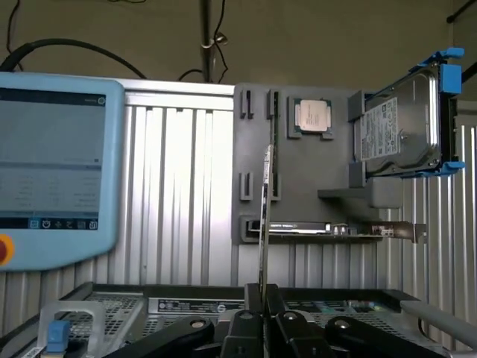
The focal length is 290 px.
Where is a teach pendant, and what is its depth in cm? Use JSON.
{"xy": [56, 171], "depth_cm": 34.2}
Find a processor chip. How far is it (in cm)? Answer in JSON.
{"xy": [311, 117], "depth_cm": 38.8}
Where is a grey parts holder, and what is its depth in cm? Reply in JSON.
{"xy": [298, 186], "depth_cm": 39.6}
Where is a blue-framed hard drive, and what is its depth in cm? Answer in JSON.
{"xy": [398, 130], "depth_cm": 30.7}
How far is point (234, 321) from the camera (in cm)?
10.4
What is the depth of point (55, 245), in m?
0.330
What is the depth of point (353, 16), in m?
1.363
